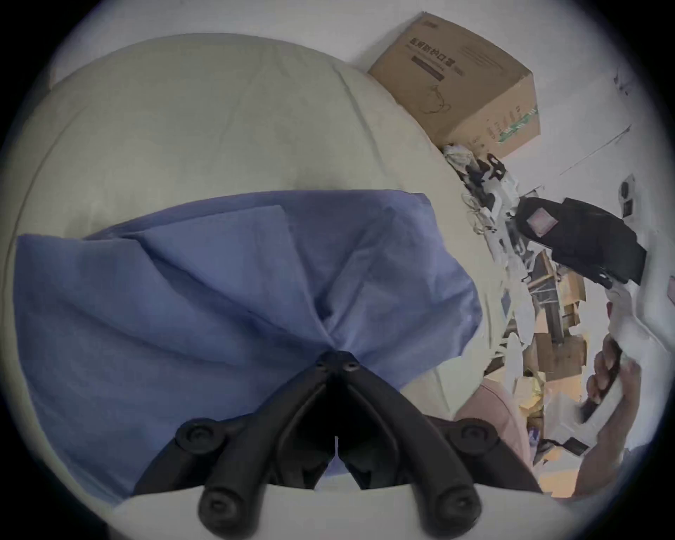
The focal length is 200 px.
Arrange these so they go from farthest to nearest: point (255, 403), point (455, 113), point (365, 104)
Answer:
point (455, 113) → point (365, 104) → point (255, 403)

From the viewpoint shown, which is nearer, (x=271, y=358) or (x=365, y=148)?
(x=271, y=358)

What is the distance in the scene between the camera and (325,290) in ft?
0.44

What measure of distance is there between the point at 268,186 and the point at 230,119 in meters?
0.11

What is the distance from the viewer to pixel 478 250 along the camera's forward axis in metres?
0.39

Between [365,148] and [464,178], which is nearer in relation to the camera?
[365,148]

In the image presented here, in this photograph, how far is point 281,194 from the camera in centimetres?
15.0

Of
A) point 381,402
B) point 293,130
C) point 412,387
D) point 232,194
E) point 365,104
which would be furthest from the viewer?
point 365,104

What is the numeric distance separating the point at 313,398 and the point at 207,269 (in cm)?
8.5

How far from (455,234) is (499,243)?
30.5 centimetres

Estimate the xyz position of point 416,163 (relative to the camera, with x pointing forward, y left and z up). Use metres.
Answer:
(0.350, -0.160, 0.219)

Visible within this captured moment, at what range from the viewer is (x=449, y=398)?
0.18m

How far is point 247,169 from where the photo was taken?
14.8 centimetres

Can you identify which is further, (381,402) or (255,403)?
(255,403)

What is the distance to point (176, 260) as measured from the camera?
0.294 feet

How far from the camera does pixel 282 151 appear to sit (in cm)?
17.5

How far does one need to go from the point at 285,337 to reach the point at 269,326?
0.01 meters

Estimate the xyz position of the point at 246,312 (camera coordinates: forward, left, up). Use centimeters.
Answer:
(10.7, 5.3, -2.4)

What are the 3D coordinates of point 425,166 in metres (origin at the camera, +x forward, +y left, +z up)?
(0.379, -0.194, 0.233)

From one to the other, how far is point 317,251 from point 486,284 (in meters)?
0.40

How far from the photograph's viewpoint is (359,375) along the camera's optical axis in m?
0.08

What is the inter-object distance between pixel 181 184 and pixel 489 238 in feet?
2.18

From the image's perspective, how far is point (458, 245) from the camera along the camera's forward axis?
12.73 inches
